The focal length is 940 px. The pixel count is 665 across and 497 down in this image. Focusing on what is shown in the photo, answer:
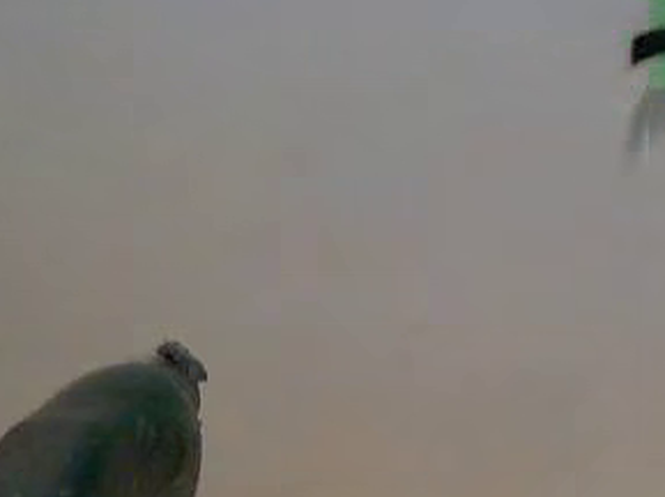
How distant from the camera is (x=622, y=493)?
779 mm

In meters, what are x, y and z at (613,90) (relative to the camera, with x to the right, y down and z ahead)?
(0.166, -0.093, 0.547)

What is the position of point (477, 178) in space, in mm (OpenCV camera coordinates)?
(92, -44, 591)

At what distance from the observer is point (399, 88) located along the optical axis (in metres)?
0.558

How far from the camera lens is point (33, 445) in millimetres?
79

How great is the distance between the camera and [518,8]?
1.709 feet

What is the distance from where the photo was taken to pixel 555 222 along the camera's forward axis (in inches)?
23.90

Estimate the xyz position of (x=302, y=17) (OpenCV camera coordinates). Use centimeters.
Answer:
(-1.6, -12.9, 53.7)

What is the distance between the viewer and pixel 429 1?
52.4 cm

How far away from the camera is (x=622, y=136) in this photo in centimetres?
56.5

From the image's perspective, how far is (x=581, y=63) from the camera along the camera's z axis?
21.18 inches

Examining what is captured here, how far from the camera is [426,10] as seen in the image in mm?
527
